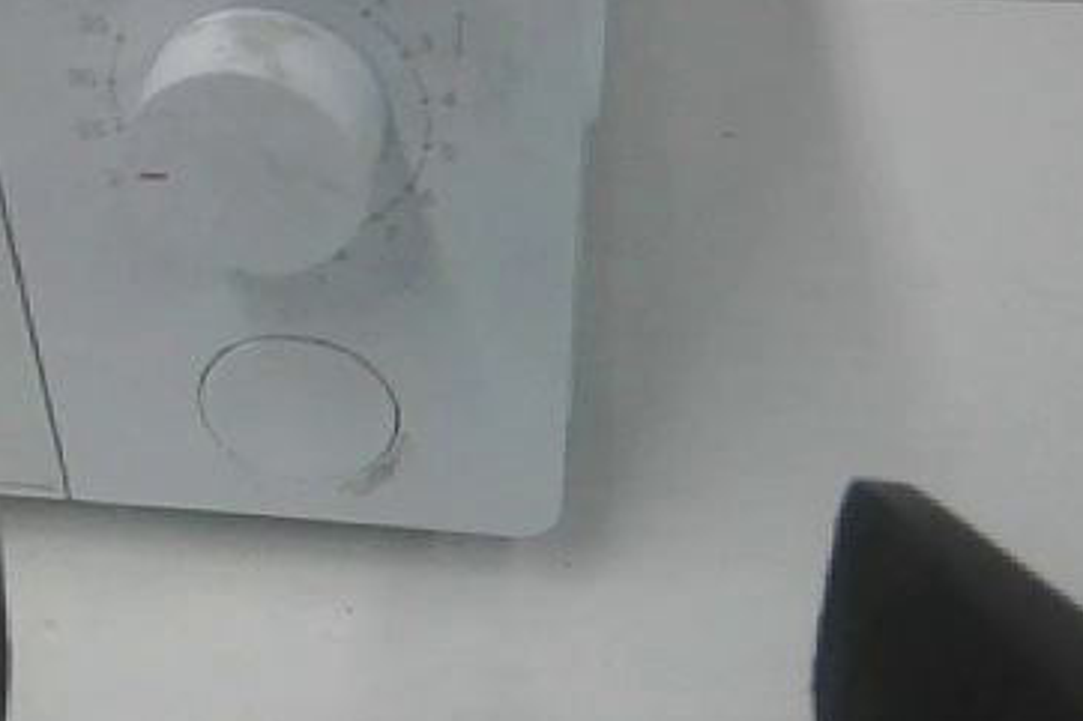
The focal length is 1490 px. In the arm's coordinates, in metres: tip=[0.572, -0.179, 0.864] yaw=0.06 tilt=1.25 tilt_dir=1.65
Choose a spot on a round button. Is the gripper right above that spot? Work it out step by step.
Round button: at (300, 411)
Where the gripper would land: below the image
Error right in the image ≈ -0.021 m
Error up in the image ≈ 0.107 m
Image right, in the arm's axes = (cos(yaw), sin(yaw)) = (cos(0.06), sin(0.06)) = (0.998, 0.060)
Image up, in the arm's axes = (-sin(yaw), cos(yaw)) = (-0.060, 0.998)
Move = error right * image right + error up * image up = -0.021 * (0.998, 0.060) + 0.107 * (-0.060, 0.998) = (-0.027, 0.106) m
Goal = tip + move = (0.572, -0.179) + (-0.027, 0.106) = (0.545, -0.073) m
Length of the move = sqrt((-0.027)^2 + 0.106^2) = 0.109 m
Lined up (within 0.02 m)? 0.109 >= 0.02, so no
